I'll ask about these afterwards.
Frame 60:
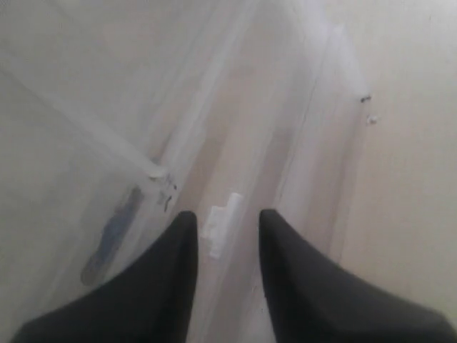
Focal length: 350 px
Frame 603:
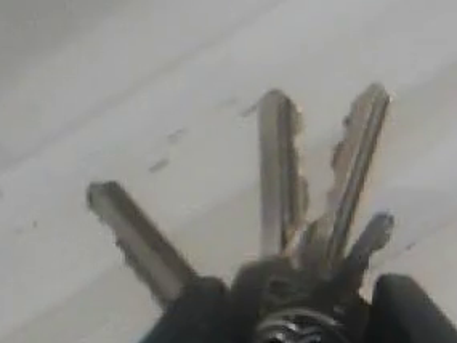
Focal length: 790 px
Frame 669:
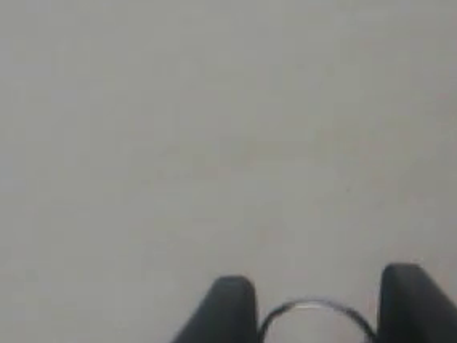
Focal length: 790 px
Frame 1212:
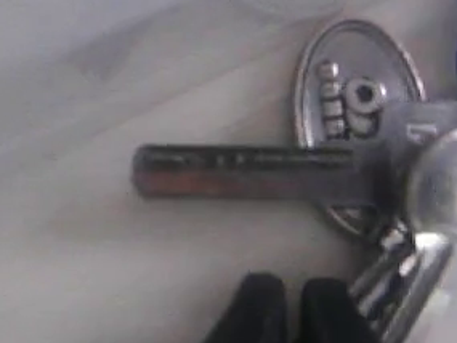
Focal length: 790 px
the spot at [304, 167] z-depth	121 mm
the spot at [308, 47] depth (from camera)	130 mm
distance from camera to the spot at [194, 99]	131 mm
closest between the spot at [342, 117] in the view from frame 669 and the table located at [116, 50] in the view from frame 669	the spot at [342, 117] in the view from frame 669
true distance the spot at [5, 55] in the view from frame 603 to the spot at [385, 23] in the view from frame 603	111 mm
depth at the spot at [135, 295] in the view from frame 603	215 mm
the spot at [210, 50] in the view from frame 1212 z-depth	132 mm
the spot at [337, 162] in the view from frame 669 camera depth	366 mm
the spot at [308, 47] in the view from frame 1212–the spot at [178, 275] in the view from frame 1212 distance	43 mm
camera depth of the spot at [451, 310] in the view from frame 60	175 mm
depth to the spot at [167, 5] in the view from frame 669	454 mm
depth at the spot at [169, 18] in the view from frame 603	223 mm
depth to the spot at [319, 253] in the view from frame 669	351 mm
